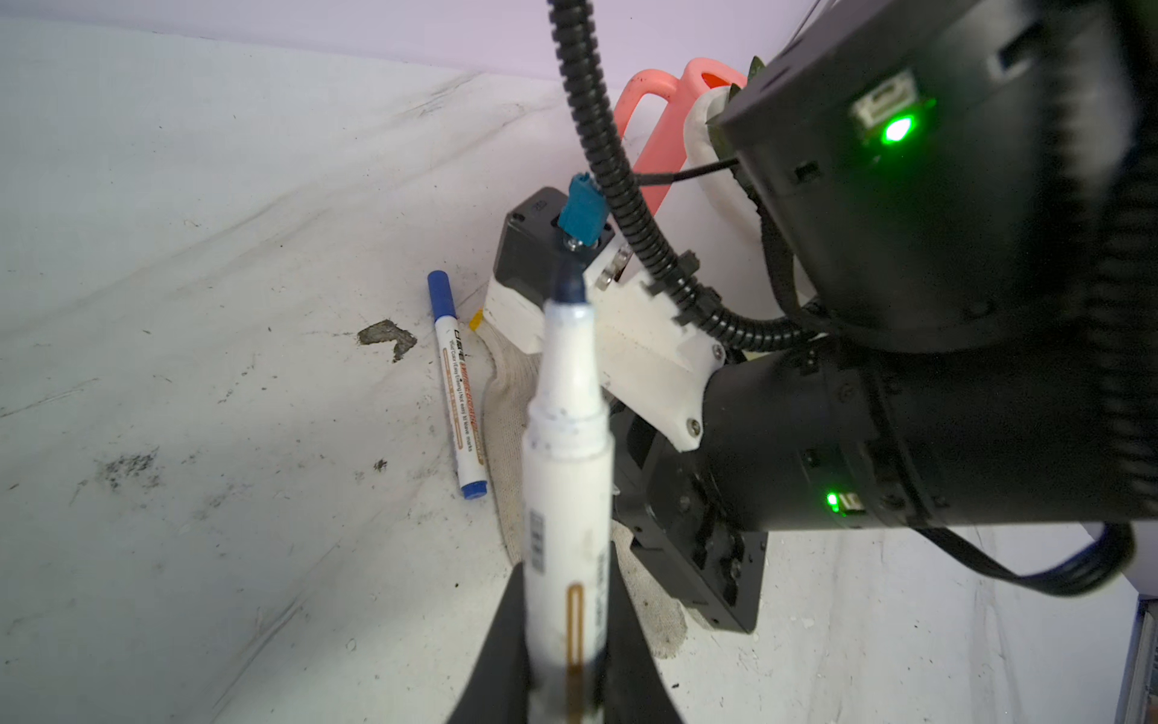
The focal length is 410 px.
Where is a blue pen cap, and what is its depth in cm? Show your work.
Pixel: (436, 280)
Endpoints: (435, 270), (445, 316)
Span in the image = √((445 − 435)² + (316 − 270)²) = 47 px
Actual span ≈ 3.2 cm
Distance = focal length × actual span ÷ span in the image = 410 × 3.2 ÷ 47 = 27.9 cm
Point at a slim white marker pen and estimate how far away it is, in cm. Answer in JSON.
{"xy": [576, 601], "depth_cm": 5.8}
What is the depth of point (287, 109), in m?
0.303
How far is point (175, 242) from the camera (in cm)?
22.8
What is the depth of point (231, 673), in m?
0.157
